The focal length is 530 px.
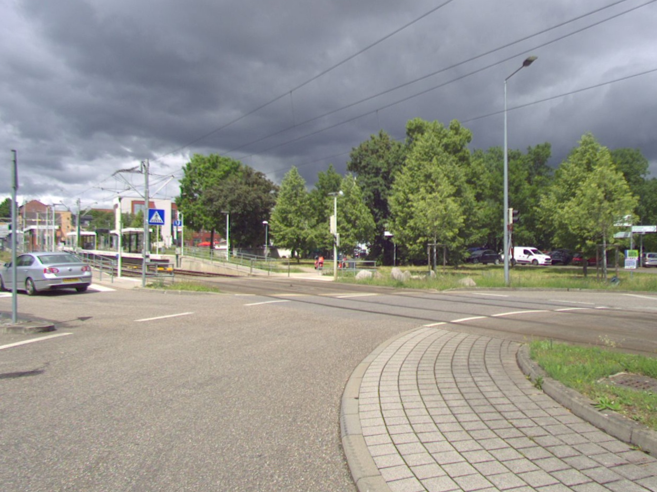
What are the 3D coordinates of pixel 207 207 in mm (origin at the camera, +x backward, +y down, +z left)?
(-63613, -4440, 14044)

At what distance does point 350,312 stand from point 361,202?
99.2 ft

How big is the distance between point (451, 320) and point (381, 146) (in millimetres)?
40704

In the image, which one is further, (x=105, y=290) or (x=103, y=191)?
(x=103, y=191)

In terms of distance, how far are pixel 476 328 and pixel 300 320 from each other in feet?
12.1

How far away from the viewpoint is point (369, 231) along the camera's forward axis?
134 ft

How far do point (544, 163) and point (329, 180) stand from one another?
2706 cm

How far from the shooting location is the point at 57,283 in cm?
1776

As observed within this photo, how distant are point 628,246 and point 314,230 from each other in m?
28.2

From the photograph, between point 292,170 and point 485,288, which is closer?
point 485,288

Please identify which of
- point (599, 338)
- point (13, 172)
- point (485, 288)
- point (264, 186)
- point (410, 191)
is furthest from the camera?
point (264, 186)

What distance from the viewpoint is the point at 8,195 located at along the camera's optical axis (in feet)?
35.5

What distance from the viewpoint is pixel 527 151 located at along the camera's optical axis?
64.4m

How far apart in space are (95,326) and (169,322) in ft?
4.59

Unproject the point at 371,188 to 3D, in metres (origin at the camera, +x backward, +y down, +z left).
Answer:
(-44.88, -4.82, -3.71)

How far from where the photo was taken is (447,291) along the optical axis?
18974 millimetres

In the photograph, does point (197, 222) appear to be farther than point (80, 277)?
Yes

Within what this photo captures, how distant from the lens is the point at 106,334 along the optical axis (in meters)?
10.1

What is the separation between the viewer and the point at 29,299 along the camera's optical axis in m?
17.8

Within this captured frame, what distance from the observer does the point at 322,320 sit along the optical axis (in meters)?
11.2

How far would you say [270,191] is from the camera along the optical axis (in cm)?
5689

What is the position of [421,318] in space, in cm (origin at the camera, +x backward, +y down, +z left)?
(-1114, 152, -201)

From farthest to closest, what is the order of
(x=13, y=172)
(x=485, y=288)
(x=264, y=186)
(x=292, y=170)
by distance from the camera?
(x=264, y=186) → (x=292, y=170) → (x=485, y=288) → (x=13, y=172)
